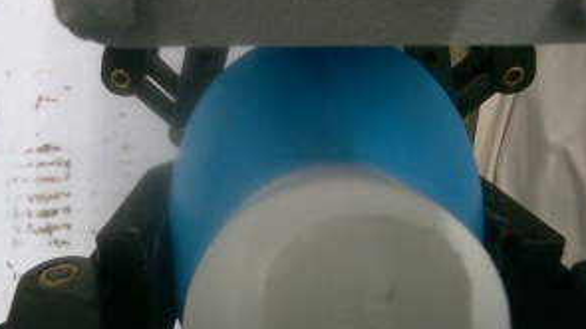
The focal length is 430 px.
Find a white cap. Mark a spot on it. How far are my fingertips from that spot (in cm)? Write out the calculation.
Where the fingertips would meet: at (303, 191), depth ~ 11.4 cm
White cap: at (346, 306), depth ~ 5.7 cm
Forward = object depth - fingertip depth = 5.7 - 11.4 = -5.7 cm
Right of the fingertips ~ 0.1 cm
Down from the fingertips ~ 1.2 cm
Total distance = sqrt(forward**2 + right**2 + down**2) = sqrt((-5.7)**2 + 0.1**2 + 1.2**2) = 5.8 cm
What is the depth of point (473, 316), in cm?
5.8
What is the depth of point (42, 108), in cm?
29.8
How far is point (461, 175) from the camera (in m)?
0.079
